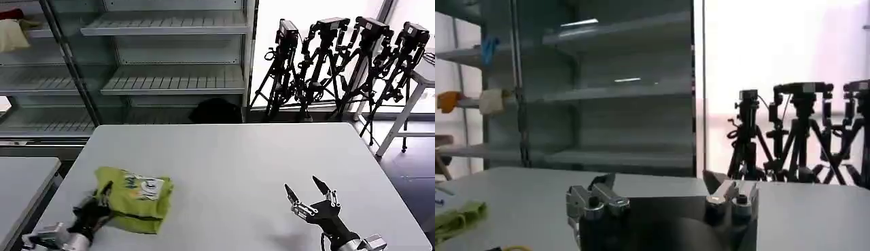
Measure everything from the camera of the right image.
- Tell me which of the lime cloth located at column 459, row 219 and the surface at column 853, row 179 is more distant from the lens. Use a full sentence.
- In this photo, of the lime cloth located at column 459, row 219 and the surface at column 853, row 179, the more distant one is the surface at column 853, row 179.
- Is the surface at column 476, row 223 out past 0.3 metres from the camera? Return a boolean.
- true
